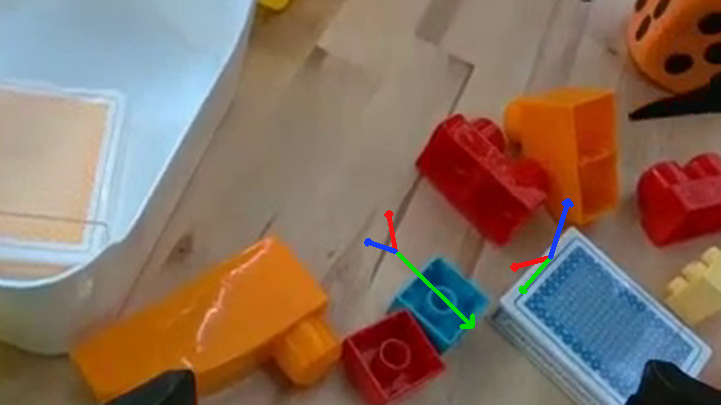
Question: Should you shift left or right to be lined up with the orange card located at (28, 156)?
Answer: left

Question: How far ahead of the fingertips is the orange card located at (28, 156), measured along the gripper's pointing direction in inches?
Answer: 7.3

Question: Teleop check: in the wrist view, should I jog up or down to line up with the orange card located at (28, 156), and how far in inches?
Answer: up: 0.3

